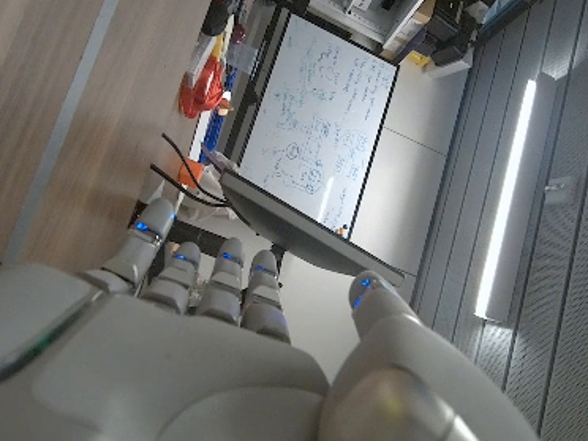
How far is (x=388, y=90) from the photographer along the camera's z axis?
2349 millimetres

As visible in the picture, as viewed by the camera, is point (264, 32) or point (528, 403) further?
point (264, 32)

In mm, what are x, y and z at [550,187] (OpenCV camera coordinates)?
(1225, -144, 1716)

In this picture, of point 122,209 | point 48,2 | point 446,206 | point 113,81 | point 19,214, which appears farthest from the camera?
point 446,206

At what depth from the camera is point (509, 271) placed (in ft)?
5.737

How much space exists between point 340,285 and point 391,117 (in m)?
1.198

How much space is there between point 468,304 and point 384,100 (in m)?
1.271

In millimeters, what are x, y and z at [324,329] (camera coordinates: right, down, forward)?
(206, 682, 2348)

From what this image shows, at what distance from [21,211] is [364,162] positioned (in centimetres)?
211.7

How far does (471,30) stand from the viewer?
93.88 inches

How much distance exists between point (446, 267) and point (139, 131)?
2.216 metres

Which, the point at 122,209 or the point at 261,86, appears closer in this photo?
the point at 122,209

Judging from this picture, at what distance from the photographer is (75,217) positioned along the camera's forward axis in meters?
0.311

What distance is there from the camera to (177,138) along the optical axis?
2.571ft

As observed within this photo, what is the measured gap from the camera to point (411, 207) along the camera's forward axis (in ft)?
8.479

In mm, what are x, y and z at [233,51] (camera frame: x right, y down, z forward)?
(-180, -459, 1041)

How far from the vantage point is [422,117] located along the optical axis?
2.695 meters

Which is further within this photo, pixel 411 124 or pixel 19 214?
pixel 411 124

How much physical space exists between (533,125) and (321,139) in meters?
1.119

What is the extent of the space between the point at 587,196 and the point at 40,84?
195.4cm

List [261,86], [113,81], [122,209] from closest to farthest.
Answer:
[113,81], [122,209], [261,86]

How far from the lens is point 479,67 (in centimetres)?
268.8

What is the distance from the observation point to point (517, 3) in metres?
2.476
